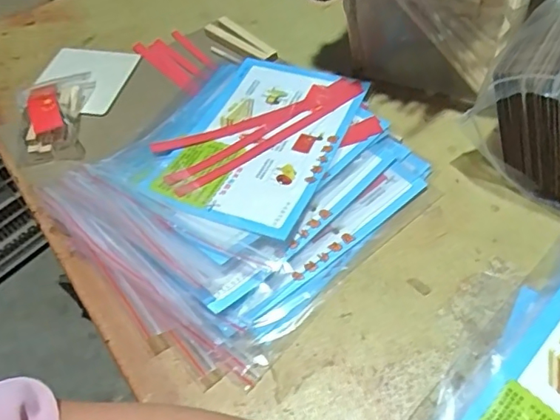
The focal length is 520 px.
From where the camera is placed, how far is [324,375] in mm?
361

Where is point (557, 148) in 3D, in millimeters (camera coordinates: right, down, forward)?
(212, -47, 383)

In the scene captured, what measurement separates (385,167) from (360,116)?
0.07 metres

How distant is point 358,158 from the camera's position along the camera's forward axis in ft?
1.53

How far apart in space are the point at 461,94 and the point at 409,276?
216 millimetres

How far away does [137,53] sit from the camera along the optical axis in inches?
24.15

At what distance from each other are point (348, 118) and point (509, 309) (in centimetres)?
23.0

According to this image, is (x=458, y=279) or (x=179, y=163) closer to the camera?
(x=458, y=279)

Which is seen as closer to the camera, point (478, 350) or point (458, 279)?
point (478, 350)

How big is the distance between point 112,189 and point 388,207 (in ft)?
0.76

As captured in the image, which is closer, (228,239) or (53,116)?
(228,239)

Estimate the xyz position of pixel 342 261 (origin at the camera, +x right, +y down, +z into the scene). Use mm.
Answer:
(51, 42, 415)

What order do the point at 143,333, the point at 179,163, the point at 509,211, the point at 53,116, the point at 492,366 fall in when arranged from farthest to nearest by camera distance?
the point at 53,116
the point at 179,163
the point at 509,211
the point at 143,333
the point at 492,366

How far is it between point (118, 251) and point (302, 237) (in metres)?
0.14

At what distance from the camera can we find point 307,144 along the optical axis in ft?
1.58

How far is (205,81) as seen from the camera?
570 mm

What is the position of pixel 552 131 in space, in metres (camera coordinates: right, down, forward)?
(0.203, -0.059, 0.372)

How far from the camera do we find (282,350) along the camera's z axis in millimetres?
374

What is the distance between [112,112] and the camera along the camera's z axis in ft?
1.82

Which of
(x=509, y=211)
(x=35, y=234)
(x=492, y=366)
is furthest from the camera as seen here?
(x=35, y=234)

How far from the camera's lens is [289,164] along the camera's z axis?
0.47 meters

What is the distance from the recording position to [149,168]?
465mm

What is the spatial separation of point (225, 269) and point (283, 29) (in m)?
0.40
